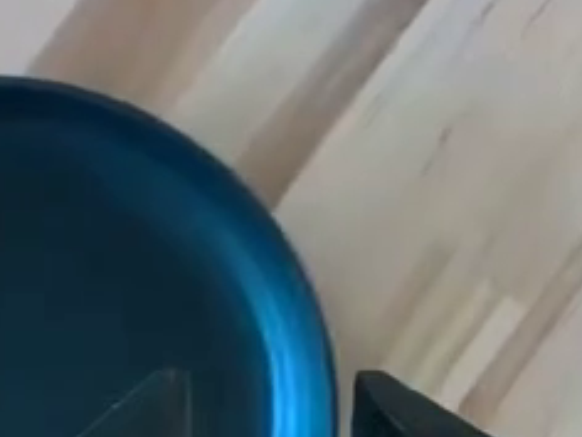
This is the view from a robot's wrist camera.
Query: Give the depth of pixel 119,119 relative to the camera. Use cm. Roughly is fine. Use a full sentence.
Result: In this image, the depth of pixel 119,119 is roughly 23 cm.
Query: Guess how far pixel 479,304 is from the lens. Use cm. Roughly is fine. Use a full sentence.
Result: The z-distance from the camera to pixel 479,304 is 27 cm.
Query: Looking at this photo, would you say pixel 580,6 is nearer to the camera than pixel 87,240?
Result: no
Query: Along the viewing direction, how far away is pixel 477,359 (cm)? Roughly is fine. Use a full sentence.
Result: Measured from the camera, pixel 477,359 is 27 cm away.
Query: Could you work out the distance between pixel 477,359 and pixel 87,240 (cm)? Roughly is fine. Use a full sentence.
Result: A straight line from pixel 477,359 to pixel 87,240 would be 13 cm long.
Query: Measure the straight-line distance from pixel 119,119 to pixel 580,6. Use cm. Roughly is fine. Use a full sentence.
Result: The vector from pixel 119,119 to pixel 580,6 has a length of 16 cm.
